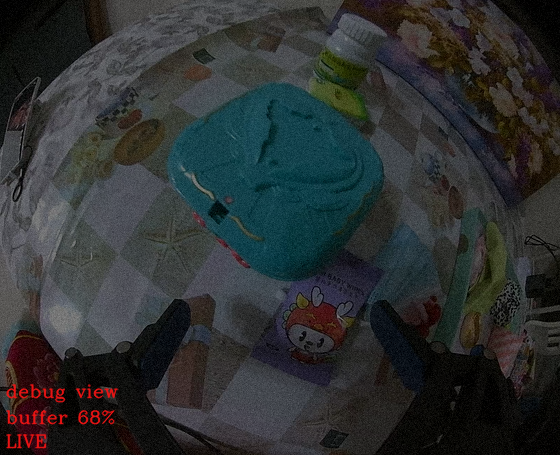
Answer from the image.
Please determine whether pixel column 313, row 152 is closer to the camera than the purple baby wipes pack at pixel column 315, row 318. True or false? True.
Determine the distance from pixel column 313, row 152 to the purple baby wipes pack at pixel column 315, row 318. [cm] 10
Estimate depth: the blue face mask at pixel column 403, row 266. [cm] 15
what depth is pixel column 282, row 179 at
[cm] 7
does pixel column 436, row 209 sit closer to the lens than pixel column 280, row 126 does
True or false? False.
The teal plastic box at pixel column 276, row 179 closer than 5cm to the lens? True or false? False.
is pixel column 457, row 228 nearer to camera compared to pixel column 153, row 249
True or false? False.
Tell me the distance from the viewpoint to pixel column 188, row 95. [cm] 16
